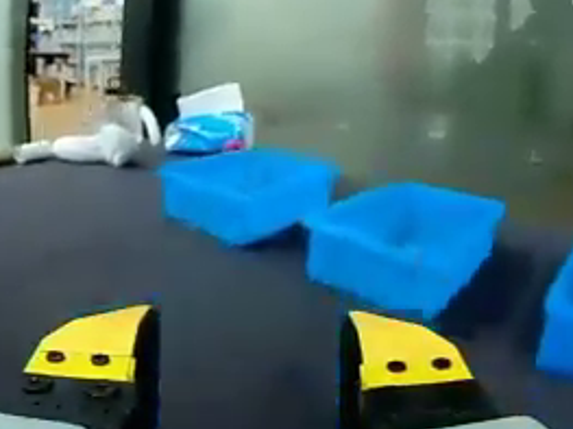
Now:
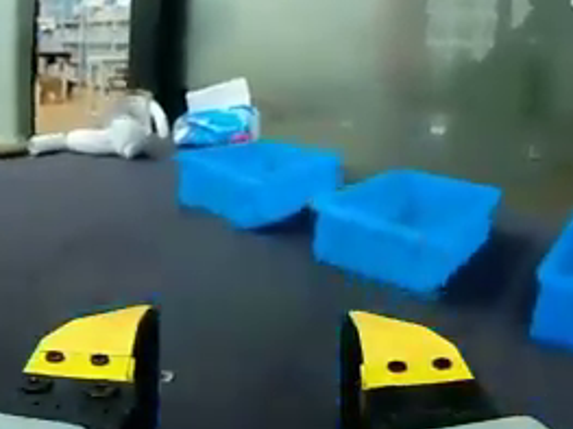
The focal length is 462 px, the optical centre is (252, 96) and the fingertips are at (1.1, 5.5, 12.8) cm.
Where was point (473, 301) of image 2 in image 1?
[475, 325]
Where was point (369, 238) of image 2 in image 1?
[364, 258]
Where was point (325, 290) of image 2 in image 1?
[319, 308]
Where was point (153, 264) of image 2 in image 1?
[141, 276]
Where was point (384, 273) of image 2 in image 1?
[379, 295]
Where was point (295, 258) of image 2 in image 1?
[287, 275]
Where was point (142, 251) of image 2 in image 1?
[129, 263]
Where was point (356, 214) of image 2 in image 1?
[350, 231]
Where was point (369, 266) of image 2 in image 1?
[363, 287]
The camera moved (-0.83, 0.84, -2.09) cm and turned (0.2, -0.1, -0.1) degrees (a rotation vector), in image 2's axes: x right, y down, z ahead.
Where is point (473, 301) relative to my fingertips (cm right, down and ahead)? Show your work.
Match in image 1: (475, 325)
Lens distortion: too large to triangulate
Depth by eye ≈ 28.8 cm
Right of the camera ≈ 16.3 cm
Down from the camera ≈ 15.1 cm
From the fingertips = (right, down, depth) − fingertips = (16.3, 15.1, 28.8) − (1.1, 5.5, 12.8) = (15.2, 9.6, 16.0) cm
Is that point where the fingertips would close? no
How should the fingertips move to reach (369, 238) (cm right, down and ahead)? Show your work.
Match in image 1: (364, 258)
Lens distortion: too large to triangulate
Depth by eye ≈ 32.9 cm
Right of the camera ≈ 8.8 cm
Down from the camera ≈ 10.7 cm
From the fingertips = (right, down, depth) − fingertips = (8.8, 10.7, 32.9) − (1.1, 5.5, 12.8) = (7.7, 5.2, 20.1) cm
Is that point where the fingertips would close? no
